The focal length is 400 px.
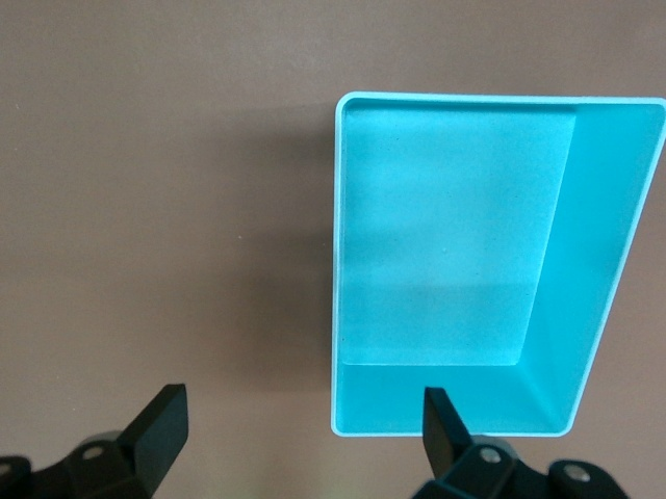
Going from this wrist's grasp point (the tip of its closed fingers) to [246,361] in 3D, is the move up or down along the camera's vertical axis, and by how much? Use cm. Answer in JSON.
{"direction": "down", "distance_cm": 7.3}

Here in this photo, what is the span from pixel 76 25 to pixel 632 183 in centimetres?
48.3

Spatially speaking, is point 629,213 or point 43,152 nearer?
point 629,213

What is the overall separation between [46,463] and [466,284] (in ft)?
1.995

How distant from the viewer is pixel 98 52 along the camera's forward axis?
1.165 ft

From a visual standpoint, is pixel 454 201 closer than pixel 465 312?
Yes

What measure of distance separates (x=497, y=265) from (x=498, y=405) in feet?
0.500

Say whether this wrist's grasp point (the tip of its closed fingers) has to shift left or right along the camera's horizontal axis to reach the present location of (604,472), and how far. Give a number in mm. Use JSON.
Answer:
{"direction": "right", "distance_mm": 76}

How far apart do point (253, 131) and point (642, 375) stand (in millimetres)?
549

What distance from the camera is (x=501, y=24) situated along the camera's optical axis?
1.147 feet

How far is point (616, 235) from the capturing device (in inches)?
13.05

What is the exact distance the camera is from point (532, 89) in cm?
37.0

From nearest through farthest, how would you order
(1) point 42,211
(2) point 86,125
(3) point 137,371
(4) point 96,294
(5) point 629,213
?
(5) point 629,213, (2) point 86,125, (1) point 42,211, (4) point 96,294, (3) point 137,371

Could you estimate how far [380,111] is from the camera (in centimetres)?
37.7

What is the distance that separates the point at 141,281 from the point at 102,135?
0.156m

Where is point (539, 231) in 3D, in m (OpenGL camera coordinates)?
(0.215, 0.021, -0.423)

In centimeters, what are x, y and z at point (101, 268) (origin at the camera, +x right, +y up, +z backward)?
(-25.5, -1.9, -43.6)

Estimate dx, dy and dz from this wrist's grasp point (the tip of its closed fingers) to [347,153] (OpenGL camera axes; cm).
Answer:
(2.2, 15.5, -22.7)

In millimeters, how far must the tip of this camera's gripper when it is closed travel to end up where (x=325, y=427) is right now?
403

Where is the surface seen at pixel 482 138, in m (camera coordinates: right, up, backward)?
(0.141, 0.108, -0.387)

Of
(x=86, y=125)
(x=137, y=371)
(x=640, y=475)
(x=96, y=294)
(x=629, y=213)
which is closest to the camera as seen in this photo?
(x=629, y=213)

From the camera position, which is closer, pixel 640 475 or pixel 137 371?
pixel 137 371

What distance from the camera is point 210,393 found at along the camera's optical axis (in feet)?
1.652

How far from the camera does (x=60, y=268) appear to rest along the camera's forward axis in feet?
1.430

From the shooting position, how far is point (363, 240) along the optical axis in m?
0.426

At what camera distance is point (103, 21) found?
1.135 ft

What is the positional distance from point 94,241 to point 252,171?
0.189 meters
